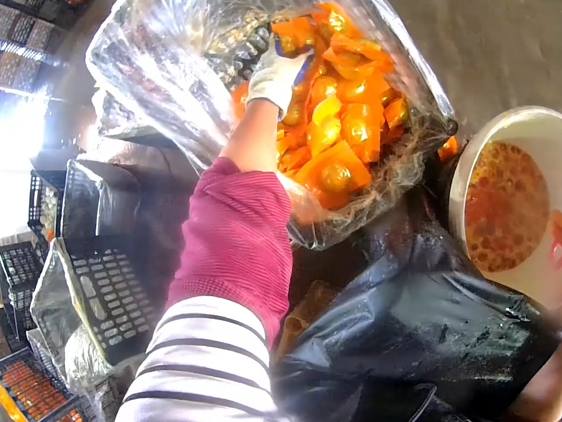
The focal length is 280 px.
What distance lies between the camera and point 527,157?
405 mm

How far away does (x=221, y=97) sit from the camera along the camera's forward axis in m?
0.389

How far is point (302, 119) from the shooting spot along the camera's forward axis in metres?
0.414

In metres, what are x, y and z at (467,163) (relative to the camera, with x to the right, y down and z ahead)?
(0.242, -0.063, 0.301)

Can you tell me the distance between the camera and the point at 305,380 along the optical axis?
13.15 inches

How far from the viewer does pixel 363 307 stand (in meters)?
0.290

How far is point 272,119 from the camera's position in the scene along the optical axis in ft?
1.069

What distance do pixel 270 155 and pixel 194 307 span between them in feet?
0.622

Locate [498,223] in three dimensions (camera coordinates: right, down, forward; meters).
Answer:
(0.439, 0.027, 0.441)

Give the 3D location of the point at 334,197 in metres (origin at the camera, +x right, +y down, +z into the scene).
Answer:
(0.085, -0.022, 0.437)

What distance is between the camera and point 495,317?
0.756ft

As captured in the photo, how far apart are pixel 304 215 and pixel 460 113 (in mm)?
522

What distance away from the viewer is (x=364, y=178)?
0.421 metres

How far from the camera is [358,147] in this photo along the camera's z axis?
0.418m
